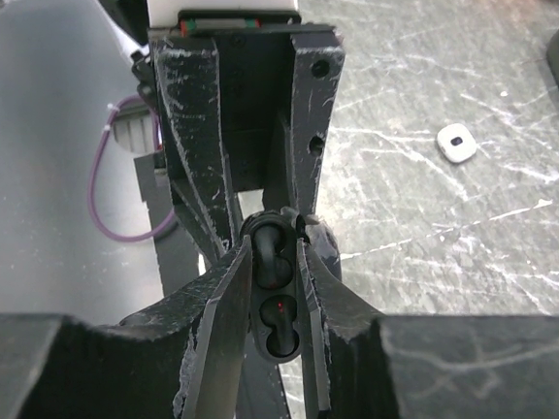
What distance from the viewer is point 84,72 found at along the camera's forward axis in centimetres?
56.1

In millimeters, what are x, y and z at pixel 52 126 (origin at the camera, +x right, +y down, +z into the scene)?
(-320, -117, 538)

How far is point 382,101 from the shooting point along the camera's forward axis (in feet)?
1.858

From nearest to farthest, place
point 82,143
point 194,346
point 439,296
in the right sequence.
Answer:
point 194,346
point 439,296
point 82,143

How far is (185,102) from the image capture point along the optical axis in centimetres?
14.0

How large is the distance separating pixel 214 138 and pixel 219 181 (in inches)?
0.71

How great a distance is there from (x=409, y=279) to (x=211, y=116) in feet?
1.393

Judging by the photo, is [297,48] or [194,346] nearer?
[194,346]

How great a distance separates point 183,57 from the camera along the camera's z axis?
13.1 cm

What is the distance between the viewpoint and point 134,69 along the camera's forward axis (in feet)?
1.334

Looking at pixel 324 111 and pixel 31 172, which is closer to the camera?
pixel 324 111

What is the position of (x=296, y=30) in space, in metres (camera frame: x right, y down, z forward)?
(0.007, -0.070, 0.147)

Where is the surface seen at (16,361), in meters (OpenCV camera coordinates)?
(-0.022, 0.013, 0.032)

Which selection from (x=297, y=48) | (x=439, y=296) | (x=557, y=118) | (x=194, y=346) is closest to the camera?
(x=194, y=346)

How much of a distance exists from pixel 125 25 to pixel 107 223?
31.7 centimetres

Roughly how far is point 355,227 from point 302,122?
1.226 ft

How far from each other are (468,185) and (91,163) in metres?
0.528

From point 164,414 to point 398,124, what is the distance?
55.5 centimetres

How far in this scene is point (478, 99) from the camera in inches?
22.51

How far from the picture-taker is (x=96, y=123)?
540 mm

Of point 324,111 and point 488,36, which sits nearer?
point 324,111

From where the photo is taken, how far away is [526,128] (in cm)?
56.1

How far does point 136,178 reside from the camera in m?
0.520
